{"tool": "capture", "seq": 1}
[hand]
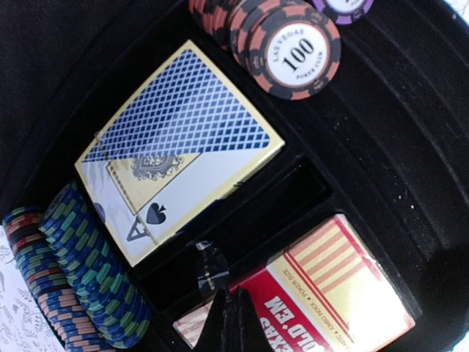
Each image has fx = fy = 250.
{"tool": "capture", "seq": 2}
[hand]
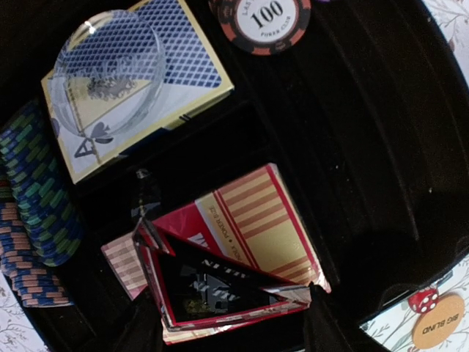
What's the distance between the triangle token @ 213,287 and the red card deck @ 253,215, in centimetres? Estimated: 3.2 centimetres.
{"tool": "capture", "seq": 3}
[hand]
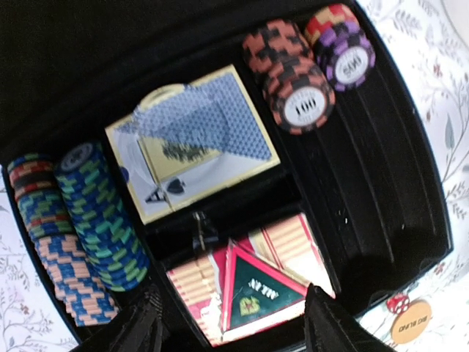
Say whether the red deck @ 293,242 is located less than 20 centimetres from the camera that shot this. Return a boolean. true
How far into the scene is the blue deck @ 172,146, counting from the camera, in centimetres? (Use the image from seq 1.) Somewhere near 10.2 centimetres.
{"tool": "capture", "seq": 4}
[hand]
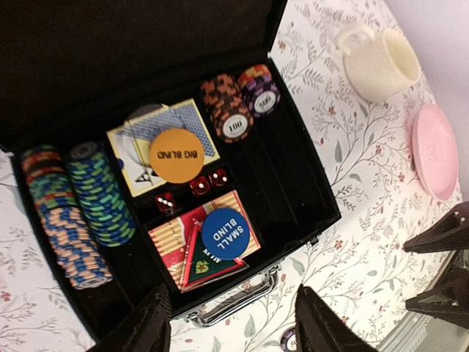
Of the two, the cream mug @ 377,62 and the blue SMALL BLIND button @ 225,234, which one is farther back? The cream mug, by depth.
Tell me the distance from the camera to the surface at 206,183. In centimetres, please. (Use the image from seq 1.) Approximately 9.8 centimetres.
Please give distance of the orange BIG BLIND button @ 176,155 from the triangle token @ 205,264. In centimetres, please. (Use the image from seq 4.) It comes to 10.2 centimetres.
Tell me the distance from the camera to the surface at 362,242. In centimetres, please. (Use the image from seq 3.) It's roughly 15.7 centimetres from the lens.
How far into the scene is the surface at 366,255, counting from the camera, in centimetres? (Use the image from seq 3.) 15.6 centimetres or so.
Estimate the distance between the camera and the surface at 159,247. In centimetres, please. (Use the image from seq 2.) Estimated at 9.0 centimetres.
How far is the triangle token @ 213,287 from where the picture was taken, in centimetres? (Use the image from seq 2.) 8.9 centimetres.
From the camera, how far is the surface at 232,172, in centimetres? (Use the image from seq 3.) Roughly 14.2 centimetres from the viewpoint.
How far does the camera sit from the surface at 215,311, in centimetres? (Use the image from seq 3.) Estimated at 14.2 centimetres.
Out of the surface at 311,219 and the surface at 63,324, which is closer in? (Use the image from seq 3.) That's the surface at 311,219.
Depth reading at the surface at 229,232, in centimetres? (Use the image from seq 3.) Close to 15.0 centimetres.
